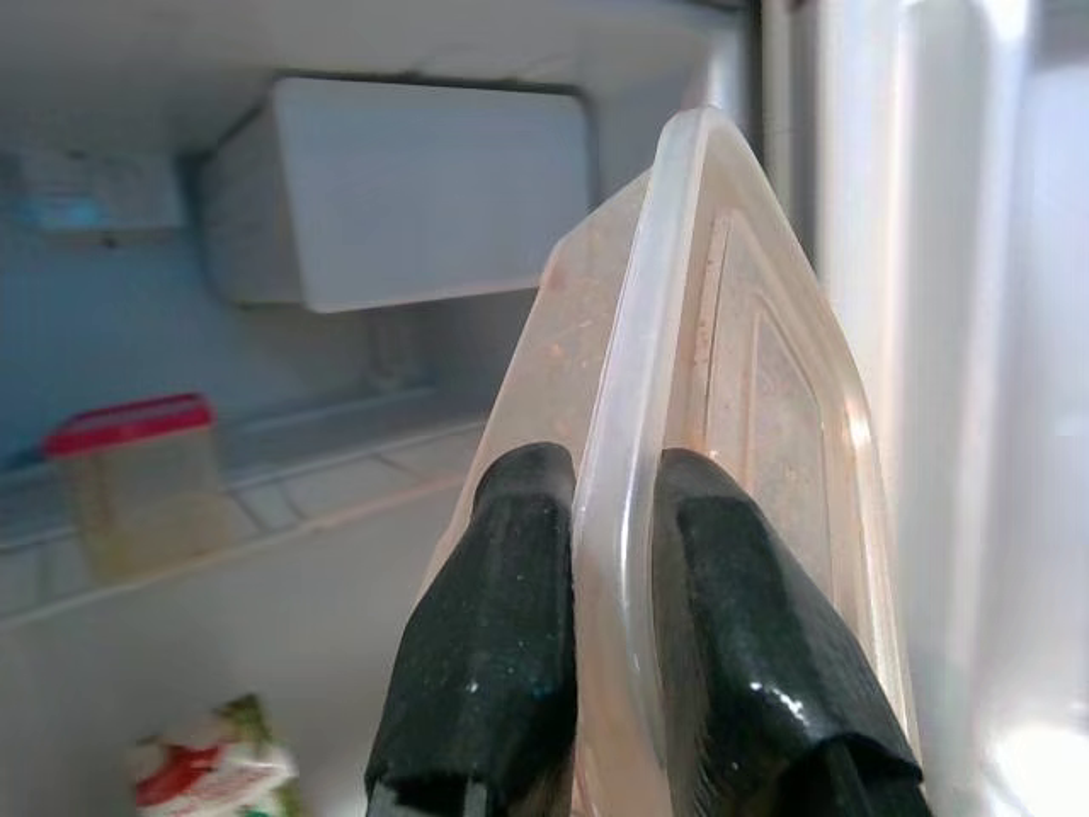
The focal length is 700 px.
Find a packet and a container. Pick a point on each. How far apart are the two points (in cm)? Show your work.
Packet: at (203, 783), depth: about 35.1 cm
Container: at (749, 392), depth: about 16.5 cm
Gap across the image: about 29.6 cm
Depth gap = 35.1 - 16.5 = 18.6 cm
Straight-line distance = sqrt(gap across the image^2 + depth gap^2) = sqrt(29.6^2 + 18.6^2) = 35.0 cm
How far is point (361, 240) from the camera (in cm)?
32.9
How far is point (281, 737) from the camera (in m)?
0.407
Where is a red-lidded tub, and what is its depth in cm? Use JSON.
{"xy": [136, 484], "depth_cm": 30.7}
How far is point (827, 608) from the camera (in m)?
0.066
